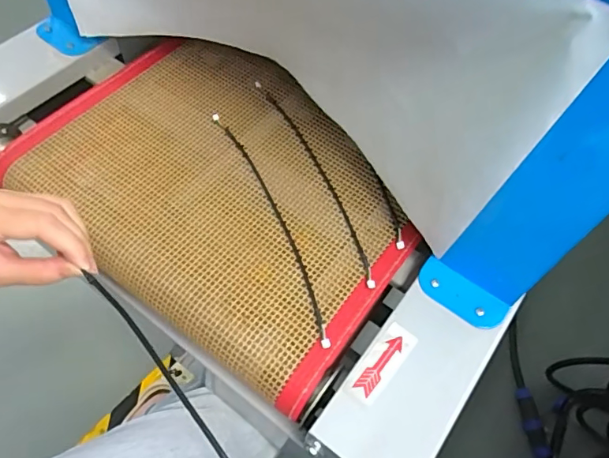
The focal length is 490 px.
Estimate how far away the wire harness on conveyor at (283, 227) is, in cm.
46.8
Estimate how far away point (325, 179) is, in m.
0.49
